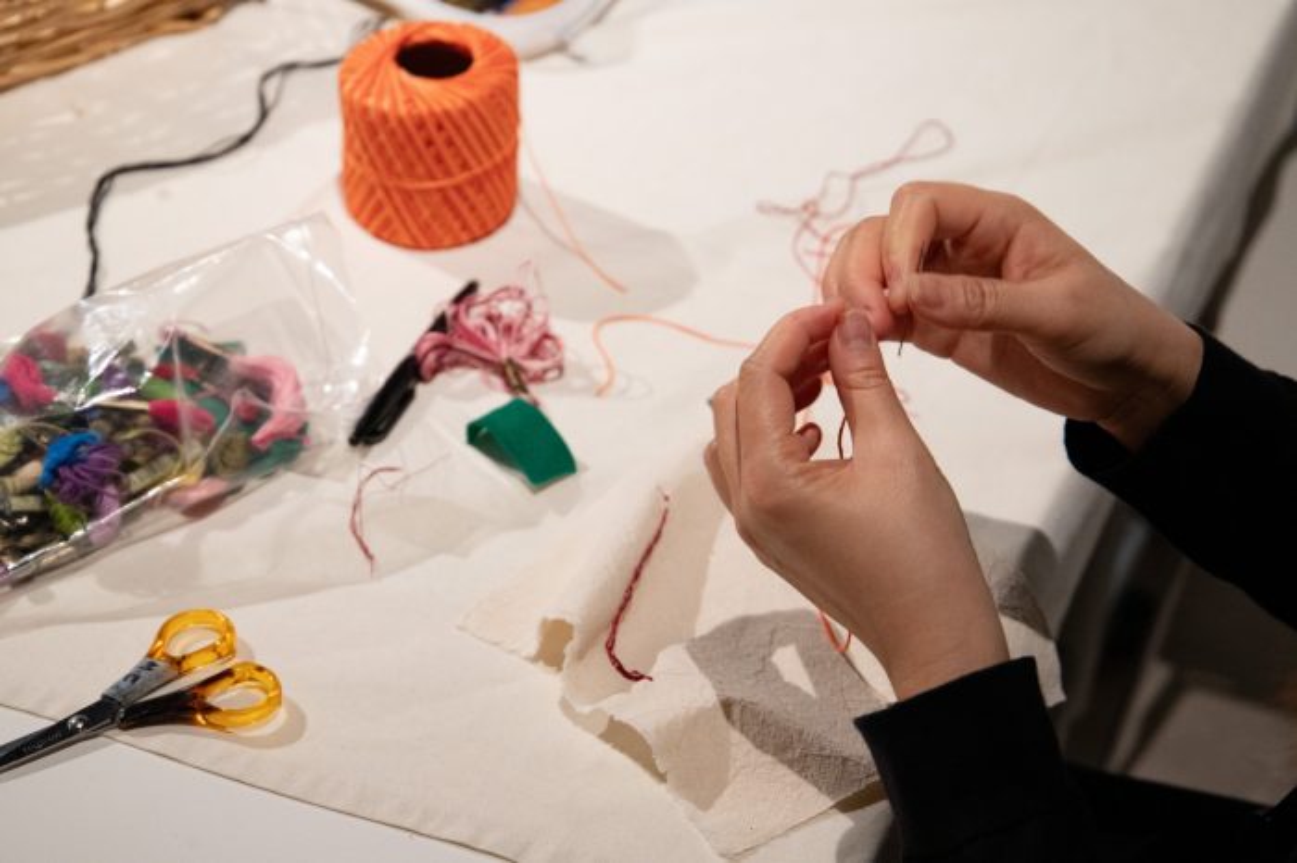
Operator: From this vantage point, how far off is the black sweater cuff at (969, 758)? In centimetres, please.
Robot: 70.3 cm.
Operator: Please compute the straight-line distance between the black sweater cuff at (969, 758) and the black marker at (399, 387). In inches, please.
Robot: 13.0 in.
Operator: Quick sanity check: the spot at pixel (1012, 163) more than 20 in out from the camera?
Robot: Yes.
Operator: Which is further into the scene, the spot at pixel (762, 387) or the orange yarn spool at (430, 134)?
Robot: The orange yarn spool at (430, 134).
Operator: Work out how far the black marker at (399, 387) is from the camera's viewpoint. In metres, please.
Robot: 0.888 m.
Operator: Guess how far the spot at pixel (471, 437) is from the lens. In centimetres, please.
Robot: 87.5 cm.
